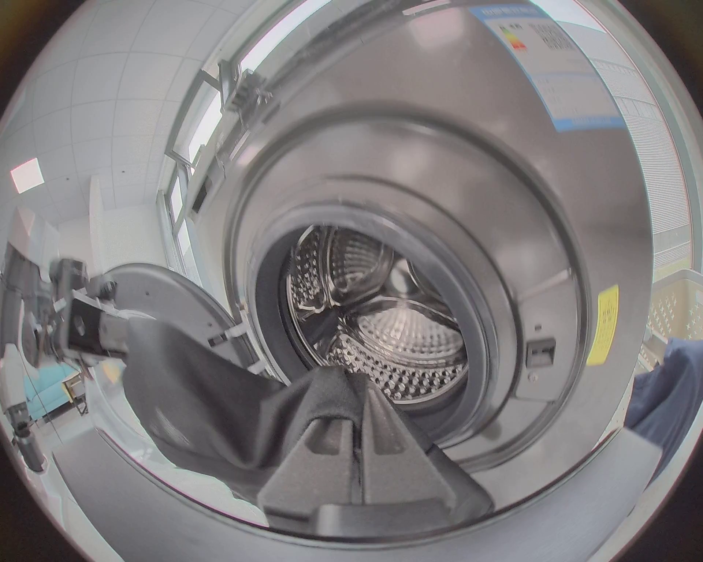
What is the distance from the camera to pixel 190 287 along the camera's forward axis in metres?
0.258

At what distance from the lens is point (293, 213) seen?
169 mm

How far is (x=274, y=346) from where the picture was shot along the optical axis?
29.3 cm

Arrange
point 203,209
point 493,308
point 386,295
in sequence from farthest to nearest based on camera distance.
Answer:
point 386,295 > point 203,209 > point 493,308

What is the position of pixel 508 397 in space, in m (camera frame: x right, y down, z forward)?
(0.127, 0.095, 0.112)

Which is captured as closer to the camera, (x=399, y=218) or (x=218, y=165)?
(x=399, y=218)

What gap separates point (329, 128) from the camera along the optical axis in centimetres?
12.6

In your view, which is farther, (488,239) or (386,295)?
(386,295)

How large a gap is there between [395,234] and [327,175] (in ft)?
0.260

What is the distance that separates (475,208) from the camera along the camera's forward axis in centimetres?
9.8

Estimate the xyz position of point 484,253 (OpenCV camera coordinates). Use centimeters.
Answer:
(8.3, -1.7, 10.4)

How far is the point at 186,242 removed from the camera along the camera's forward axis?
2.236m

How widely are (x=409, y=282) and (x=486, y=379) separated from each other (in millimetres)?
317

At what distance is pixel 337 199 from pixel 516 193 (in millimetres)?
122

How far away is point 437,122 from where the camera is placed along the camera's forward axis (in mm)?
87

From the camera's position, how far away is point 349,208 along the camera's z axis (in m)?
0.138

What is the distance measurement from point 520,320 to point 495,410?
0.088m
